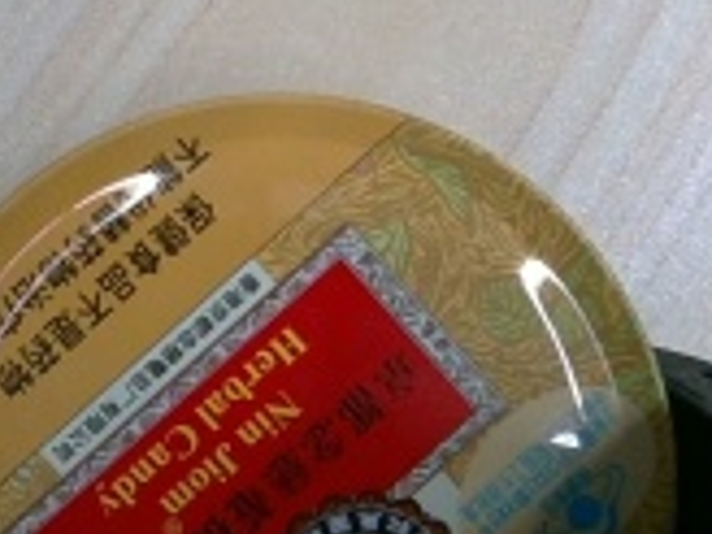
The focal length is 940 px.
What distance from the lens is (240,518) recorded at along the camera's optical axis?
6.9 cm

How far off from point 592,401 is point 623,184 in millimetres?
44

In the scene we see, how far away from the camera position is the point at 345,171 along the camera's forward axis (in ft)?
0.242

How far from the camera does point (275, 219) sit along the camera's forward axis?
72mm

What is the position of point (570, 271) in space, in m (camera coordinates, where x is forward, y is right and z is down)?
(0.077, 0.016, 0.001)

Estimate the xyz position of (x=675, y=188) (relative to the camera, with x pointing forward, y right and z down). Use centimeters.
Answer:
(11.5, 3.5, -0.8)

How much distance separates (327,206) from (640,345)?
2.7 cm

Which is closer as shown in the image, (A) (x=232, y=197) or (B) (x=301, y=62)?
(A) (x=232, y=197)

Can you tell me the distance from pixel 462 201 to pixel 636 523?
0.028 m

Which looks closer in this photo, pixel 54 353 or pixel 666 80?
pixel 54 353

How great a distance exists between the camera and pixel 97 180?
0.070 metres

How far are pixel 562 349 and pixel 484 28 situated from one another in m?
0.048

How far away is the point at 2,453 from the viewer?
0.217ft

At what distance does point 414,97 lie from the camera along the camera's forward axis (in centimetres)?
10.9

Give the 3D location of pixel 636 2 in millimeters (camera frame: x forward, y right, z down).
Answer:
(115, 30, -29)

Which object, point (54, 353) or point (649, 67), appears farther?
point (649, 67)

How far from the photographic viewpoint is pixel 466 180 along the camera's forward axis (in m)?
0.076

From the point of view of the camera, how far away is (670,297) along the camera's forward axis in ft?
0.376

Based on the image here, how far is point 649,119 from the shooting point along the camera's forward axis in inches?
4.52

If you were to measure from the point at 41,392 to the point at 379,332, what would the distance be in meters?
0.026
